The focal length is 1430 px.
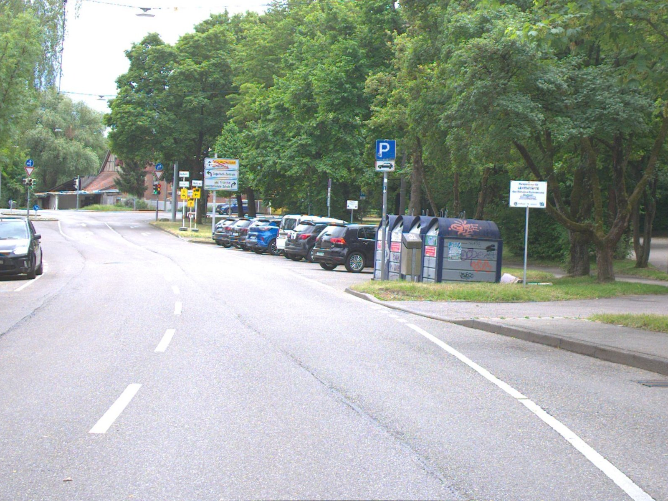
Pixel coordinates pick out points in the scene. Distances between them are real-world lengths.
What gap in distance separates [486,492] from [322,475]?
107cm

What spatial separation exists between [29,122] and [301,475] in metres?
51.1

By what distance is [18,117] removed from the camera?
5741 cm

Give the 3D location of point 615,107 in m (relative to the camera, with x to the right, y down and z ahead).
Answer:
(5.75, -2.89, 29.17)

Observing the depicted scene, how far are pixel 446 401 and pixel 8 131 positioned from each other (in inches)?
1835

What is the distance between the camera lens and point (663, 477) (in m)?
8.65

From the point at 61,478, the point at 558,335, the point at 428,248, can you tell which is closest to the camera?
the point at 61,478

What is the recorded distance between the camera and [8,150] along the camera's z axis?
5693cm

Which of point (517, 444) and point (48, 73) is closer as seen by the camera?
point (517, 444)

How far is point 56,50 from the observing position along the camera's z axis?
62.1m

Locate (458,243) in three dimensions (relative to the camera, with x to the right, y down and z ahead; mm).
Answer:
(2704, -160, 31105)

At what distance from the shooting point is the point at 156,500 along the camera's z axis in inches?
314

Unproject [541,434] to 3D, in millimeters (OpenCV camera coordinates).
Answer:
(1511, 1331, 10410)

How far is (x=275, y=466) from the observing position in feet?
29.5

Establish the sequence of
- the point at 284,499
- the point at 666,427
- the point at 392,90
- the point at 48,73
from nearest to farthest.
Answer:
the point at 284,499 < the point at 666,427 < the point at 392,90 < the point at 48,73

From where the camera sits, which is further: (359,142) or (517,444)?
(359,142)

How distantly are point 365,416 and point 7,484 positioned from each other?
3462 mm

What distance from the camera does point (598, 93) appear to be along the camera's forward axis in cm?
2926

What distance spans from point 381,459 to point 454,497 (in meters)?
1.34

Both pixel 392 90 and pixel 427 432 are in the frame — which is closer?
pixel 427 432

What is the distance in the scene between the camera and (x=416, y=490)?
824 centimetres

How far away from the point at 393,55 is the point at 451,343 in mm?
38508

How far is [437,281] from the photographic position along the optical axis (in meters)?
31.9
